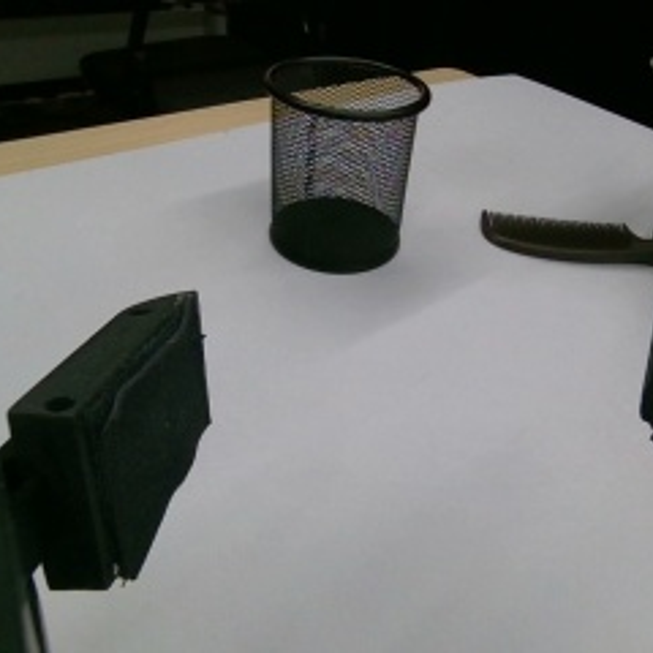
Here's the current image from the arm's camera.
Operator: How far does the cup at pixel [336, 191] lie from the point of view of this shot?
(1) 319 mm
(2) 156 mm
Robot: 1
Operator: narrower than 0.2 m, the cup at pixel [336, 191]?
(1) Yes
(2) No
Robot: 1
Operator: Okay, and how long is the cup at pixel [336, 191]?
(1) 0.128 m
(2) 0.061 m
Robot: 1
